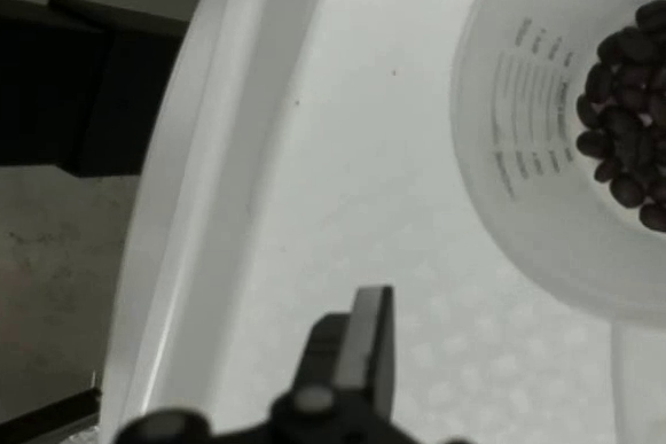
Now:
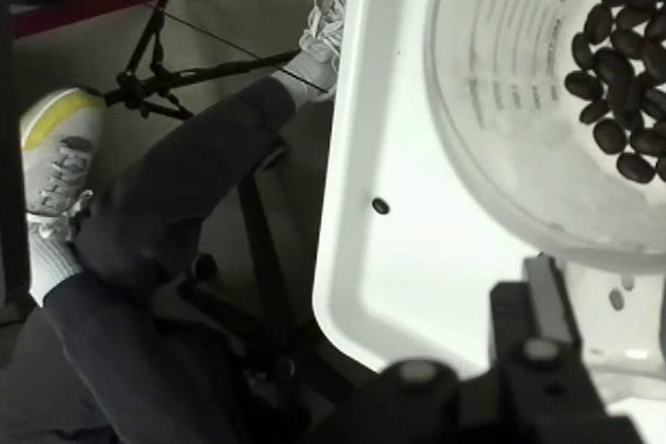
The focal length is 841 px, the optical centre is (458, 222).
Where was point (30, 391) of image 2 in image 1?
out of view
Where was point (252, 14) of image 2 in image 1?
[17, 379]
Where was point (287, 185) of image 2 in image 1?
out of view
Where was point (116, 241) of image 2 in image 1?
out of view
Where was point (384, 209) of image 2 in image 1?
out of view
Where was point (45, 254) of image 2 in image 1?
out of view
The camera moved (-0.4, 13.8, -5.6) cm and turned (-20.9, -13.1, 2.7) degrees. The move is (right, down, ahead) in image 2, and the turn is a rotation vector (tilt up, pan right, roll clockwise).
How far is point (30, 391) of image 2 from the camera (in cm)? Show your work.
In image 1: out of view, so can't triangulate
Estimated depth ≈ 131.1 cm
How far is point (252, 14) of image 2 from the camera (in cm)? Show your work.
In image 1: (17, 379)
Lens distortion: small
With the camera's turn undone = (17, 379) rotated by (20.9, 13.1, -2.7) degrees = (242, 82)
Parallax in y = 82 - 14 = 68 px
Pixels from centre = 82 - 222 = -140 px
Depth = (focal length * move down - pixels from centre * move ahead) / parallax = (841 * 13.8 - (-140) * (-5.6)) / 68 = (11605.8 - 784) / 68 = 10821.8 / 68 = 159.1 cm
